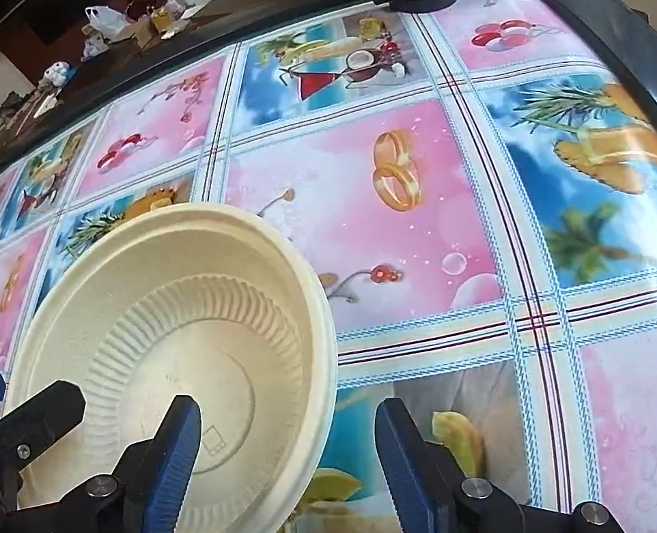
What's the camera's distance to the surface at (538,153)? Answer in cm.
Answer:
about 17.0 cm
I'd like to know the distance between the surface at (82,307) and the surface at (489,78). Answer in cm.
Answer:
about 23.8 cm
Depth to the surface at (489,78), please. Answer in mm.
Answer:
about 206 mm
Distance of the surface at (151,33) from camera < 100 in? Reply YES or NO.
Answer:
YES
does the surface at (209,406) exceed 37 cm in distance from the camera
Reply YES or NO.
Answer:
NO
